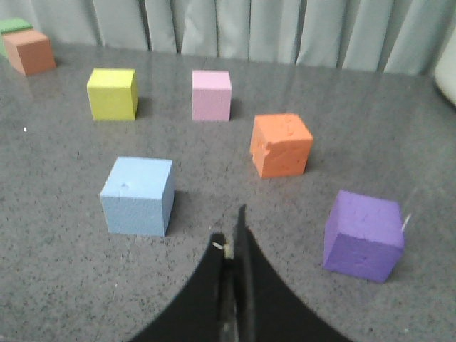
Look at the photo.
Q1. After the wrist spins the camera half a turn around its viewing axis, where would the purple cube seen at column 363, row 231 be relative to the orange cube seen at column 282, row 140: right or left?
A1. left

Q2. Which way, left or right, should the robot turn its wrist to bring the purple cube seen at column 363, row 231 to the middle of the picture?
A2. right

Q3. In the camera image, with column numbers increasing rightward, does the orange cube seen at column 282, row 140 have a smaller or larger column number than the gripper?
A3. larger

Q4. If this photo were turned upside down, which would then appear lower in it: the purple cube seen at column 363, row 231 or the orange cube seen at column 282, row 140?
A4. the orange cube

